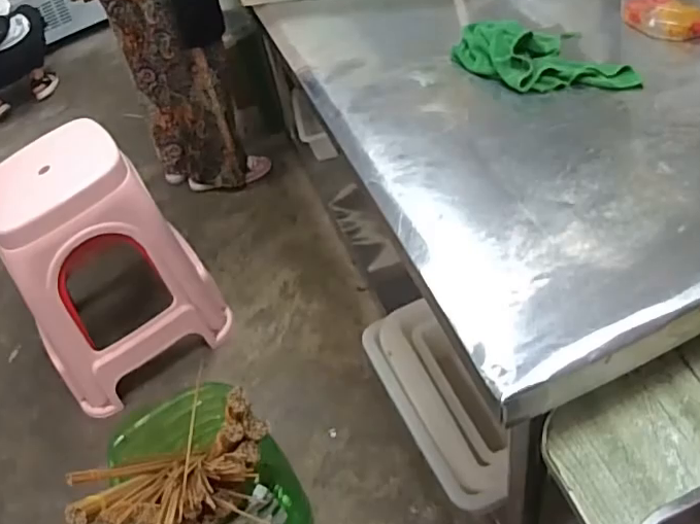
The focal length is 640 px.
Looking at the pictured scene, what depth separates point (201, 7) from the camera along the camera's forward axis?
4.330ft

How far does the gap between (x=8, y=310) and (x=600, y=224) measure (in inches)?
60.09

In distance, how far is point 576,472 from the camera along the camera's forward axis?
0.49 metres

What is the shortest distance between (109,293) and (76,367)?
44.2cm

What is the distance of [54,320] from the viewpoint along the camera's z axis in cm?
111.6

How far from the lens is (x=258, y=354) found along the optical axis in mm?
1298

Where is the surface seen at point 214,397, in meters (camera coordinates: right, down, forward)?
(-0.206, 0.207, 0.937)

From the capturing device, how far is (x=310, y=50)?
851mm

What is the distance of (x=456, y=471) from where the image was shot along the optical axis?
0.85m

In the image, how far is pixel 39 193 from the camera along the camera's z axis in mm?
1056

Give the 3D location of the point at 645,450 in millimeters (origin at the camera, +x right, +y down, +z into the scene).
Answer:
(255, 162, 487)

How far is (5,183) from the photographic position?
42.97 inches

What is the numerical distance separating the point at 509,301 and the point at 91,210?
0.83 meters

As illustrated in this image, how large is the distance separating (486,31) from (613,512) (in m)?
0.56

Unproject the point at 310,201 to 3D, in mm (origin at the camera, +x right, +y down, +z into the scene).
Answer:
(-98, -150, 1562)

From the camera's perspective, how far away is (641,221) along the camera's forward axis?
509mm
